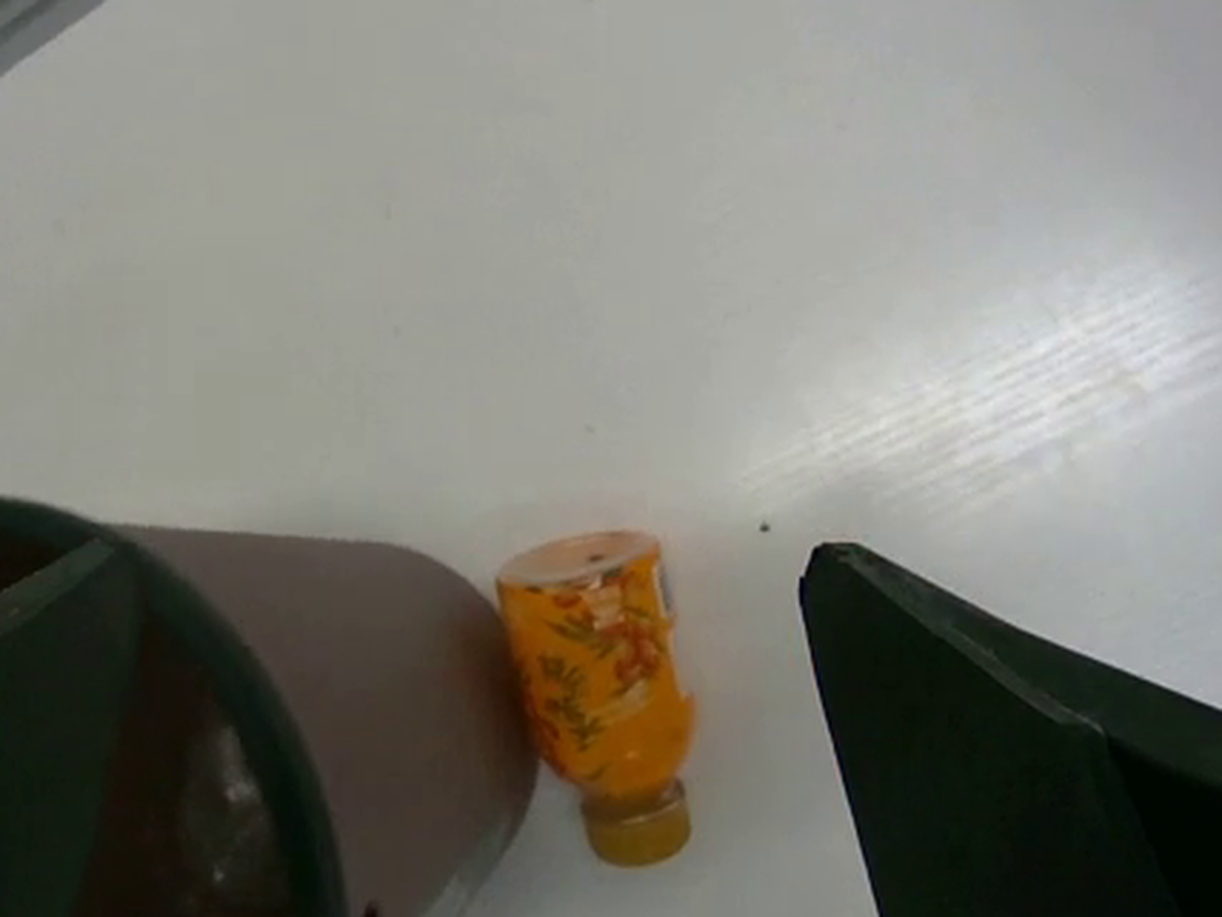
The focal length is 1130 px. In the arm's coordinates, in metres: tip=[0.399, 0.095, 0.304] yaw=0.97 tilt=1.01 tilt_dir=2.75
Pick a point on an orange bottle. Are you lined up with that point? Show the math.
Orange bottle: at (586, 601)
Going straight down, the gripper lands at: (734, 553)
Gap right in the picture ≈ -0.043 m
Gap up in the picture ≈ -0.015 m
Picture right, in the arm's axes = (cos(yaw), sin(yaw)) = (cos(0.97), sin(0.97)) = (0.565, 0.825)
Picture up, in the arm's axes = (-sin(yaw), cos(yaw)) = (-0.825, 0.565)
Move = gap right × picture right + gap up × picture up = -0.043 × (0.565, 0.825) + (-0.015) × (-0.825, 0.565) = (-0.012, -0.044) m
Goal = tip + move = (0.399, 0.095) + (-0.012, -0.044) = (0.387, 0.051) m
Distance to move = √((-0.012)² + (-0.044)²) = 0.046 m
Lined up (within 0.02 m)? 0.046 ≥ 0.02, so no
